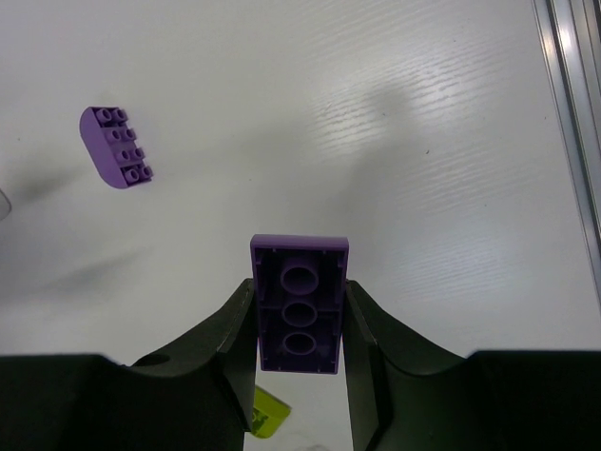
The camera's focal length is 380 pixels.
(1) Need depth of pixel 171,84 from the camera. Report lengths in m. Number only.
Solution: 0.286
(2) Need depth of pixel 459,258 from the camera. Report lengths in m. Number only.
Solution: 0.275
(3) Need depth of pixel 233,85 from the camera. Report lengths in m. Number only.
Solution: 0.276
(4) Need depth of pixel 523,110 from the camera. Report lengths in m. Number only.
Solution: 0.238
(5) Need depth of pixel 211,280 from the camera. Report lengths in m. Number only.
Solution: 0.329
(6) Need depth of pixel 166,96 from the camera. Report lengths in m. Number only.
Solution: 0.289
